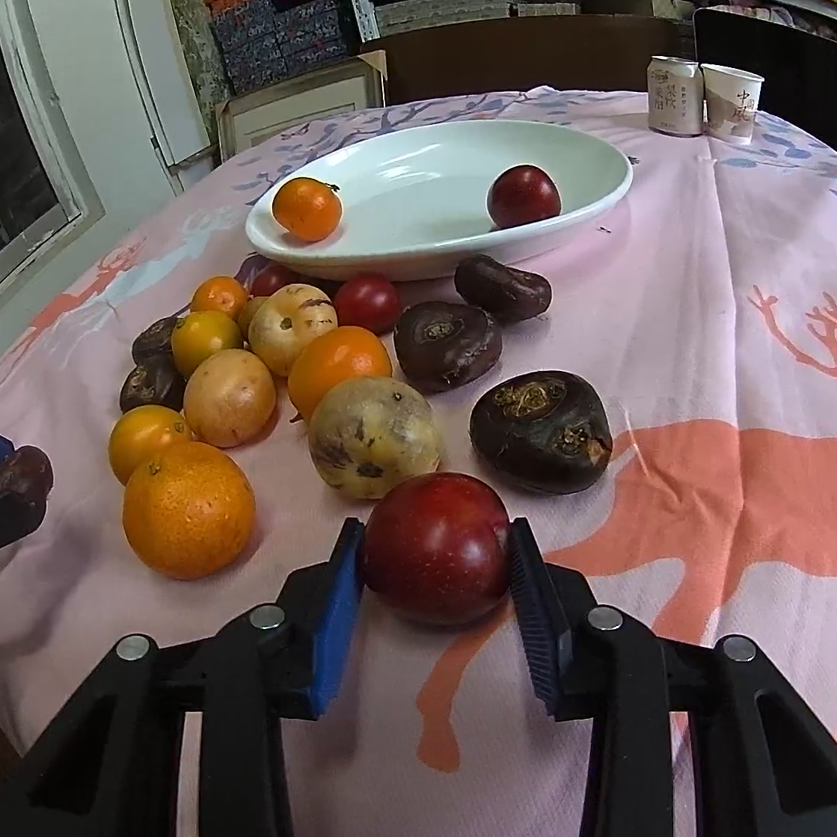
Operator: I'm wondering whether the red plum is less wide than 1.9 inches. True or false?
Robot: True.
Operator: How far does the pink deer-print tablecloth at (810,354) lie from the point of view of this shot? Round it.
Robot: 6 inches, roughly.
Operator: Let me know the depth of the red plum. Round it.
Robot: 4 inches from the camera.
